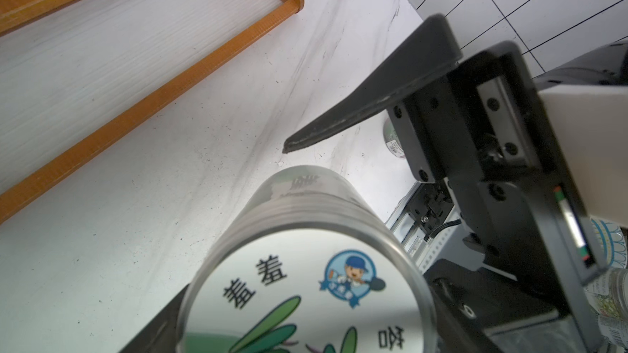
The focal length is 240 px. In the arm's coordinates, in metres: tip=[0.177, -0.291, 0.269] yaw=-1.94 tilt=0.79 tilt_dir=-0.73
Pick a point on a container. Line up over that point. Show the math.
Container: at (308, 291)
Spot straight below the gripper: (305, 291)
Offset right in the picture ≈ -0.010 m
Offset up in the picture ≈ 0.007 m
Picture right, in the arm's axes = (cos(yaw), sin(yaw)) = (cos(-1.94), sin(-1.94)) = (-0.361, -0.933)
Picture up, in the arm's axes = (-sin(yaw), cos(yaw)) = (0.933, -0.361)
Move = offset right × picture right + offset up × picture up = -0.010 × (-0.361, -0.933) + 0.007 × (0.933, -0.361) = (0.010, 0.007) m
Goal = tip + move = (0.177, -0.291) + (0.010, 0.007) = (0.187, -0.284) m
Distance to move = √(0.010² + 0.007²) = 0.012 m
Lined up to begin with (within 0.02 m)? 0.012 < 0.02, so yes
